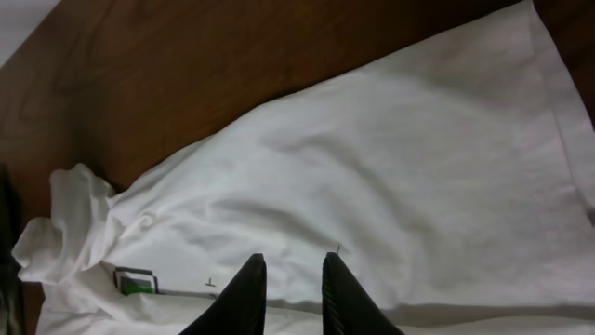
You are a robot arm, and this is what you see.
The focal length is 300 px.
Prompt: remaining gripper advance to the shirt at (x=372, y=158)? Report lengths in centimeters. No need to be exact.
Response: 13 centimeters.

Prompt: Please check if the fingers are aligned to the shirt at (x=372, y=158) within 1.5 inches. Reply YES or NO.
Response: NO.

